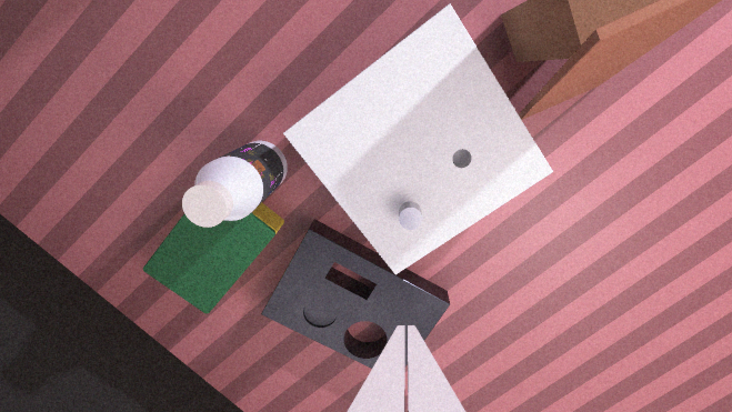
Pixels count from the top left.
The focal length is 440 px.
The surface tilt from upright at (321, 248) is 90 deg.
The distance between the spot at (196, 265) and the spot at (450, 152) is 26.1 centimeters.
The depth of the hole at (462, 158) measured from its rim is 1.4 centimeters.
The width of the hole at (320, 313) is 3.4 centimeters.
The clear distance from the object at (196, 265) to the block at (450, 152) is 7.5 centimeters.
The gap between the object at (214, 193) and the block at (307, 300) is 4.7 centimeters.
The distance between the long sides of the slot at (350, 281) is 2.1 centimeters.
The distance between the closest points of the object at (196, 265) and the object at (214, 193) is 0.5 centimeters.
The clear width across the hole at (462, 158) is 1.5 centimeters.
